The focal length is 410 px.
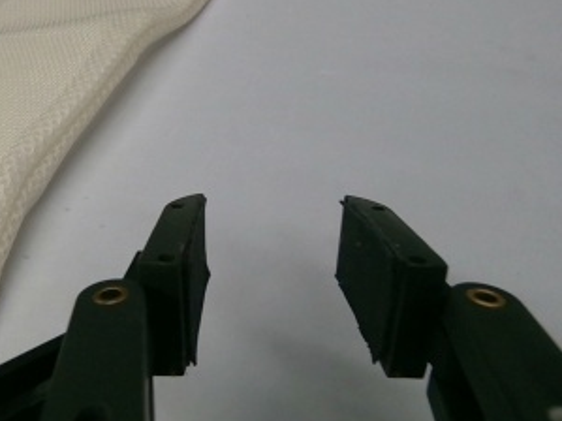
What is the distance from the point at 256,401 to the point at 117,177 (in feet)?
0.395

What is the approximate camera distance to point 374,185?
178mm

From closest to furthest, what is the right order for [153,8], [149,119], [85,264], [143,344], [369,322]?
[143,344]
[369,322]
[85,264]
[149,119]
[153,8]

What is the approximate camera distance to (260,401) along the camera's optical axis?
0.127 metres

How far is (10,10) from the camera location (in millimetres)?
290

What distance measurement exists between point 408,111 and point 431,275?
145 mm

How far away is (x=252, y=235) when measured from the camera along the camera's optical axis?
16.5 cm

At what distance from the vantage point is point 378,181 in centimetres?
17.8

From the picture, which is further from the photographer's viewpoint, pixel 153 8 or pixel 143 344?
pixel 153 8

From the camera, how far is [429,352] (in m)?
0.079

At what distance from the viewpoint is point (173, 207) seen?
9.5 cm

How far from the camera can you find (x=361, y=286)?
0.091 metres

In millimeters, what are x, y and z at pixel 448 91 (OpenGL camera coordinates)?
(82, 59, -211)

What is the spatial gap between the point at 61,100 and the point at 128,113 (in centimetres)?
3.5

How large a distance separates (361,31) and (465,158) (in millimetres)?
111

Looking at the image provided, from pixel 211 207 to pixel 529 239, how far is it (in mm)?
122

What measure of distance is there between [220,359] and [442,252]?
0.089 meters

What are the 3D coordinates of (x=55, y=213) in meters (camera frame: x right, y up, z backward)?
(-0.103, -0.001, -0.177)

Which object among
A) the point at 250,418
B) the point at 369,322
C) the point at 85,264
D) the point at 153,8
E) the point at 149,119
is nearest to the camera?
the point at 369,322

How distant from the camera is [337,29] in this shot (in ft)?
0.825

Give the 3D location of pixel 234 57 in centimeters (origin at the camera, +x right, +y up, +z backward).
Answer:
(-2.8, 9.1, -24.1)

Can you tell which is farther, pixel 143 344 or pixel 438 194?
pixel 438 194
